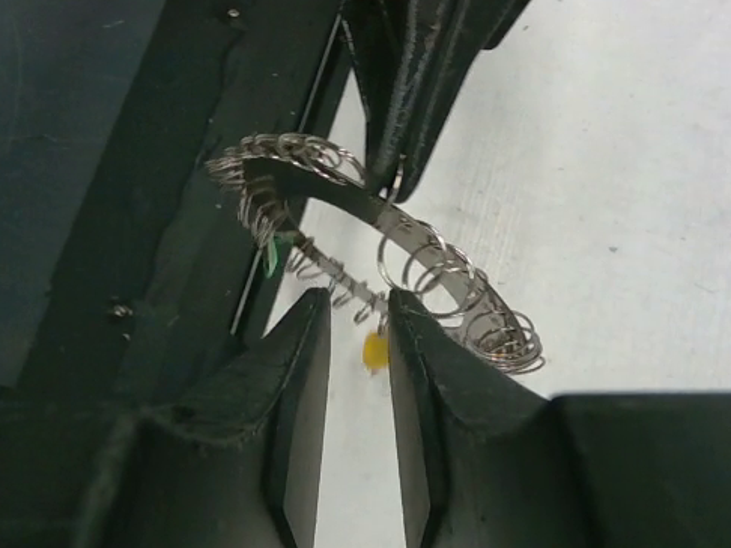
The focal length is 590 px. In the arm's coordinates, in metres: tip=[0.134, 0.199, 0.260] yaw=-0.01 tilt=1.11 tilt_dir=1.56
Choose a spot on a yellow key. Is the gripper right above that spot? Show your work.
Yellow key: at (376, 344)
Going straight down, the gripper lands at: (361, 348)
Error right in the picture ≈ 0.010 m
Error up in the picture ≈ 0.002 m
Picture right, in the arm's axes = (cos(yaw), sin(yaw)) = (cos(-0.01), sin(-0.01)) = (1.000, -0.010)
Picture up, in the arm's axes = (-sin(yaw), cos(yaw)) = (0.010, 1.000)
Move = error right × picture right + error up × picture up = 0.010 × (1.000, -0.010) + 0.002 × (0.010, 1.000) = (0.010, 0.002) m
Goal = tip + move = (0.134, 0.199) + (0.010, 0.002) = (0.144, 0.201) m
Length of the move = √(0.010² + 0.002²) = 0.010 m
Lined up (within 0.02 m)? 0.010 < 0.02, so yes
